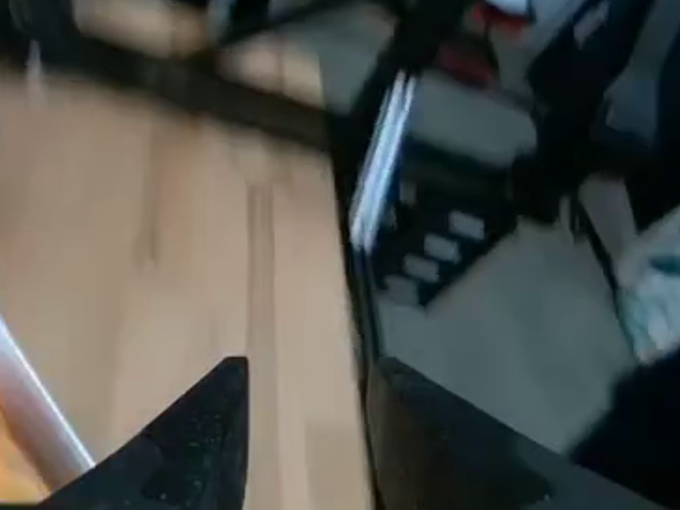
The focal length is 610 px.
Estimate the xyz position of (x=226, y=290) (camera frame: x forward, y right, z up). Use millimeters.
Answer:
(466, -89, -28)

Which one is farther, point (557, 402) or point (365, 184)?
point (557, 402)

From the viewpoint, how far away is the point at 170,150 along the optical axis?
1.714 ft

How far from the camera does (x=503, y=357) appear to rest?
6.088 feet

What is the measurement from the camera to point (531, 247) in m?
2.31

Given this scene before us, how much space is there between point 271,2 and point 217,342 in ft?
0.97

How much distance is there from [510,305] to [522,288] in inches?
4.60

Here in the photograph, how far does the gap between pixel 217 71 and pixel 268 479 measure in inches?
15.22

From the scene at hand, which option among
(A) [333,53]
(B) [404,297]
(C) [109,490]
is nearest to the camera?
(C) [109,490]

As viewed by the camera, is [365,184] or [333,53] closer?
[365,184]

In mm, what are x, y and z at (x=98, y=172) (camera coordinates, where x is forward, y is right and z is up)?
(466, -195, 67)

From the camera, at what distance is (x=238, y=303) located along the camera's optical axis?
46.4 centimetres

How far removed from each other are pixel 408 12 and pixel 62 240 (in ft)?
1.14

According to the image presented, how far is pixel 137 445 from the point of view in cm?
6.7

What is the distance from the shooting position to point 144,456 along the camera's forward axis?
6.5 centimetres

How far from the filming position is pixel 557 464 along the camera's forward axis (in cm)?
7.0

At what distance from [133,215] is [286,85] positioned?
25.2cm

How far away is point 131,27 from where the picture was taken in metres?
0.57

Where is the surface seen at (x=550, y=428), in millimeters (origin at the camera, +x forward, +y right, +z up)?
(1779, 580, -489)

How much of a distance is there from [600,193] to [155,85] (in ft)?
8.61

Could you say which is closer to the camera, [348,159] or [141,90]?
[141,90]

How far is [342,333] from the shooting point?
50.1 cm

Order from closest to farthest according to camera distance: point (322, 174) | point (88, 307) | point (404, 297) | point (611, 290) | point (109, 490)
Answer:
point (109, 490) → point (88, 307) → point (322, 174) → point (404, 297) → point (611, 290)
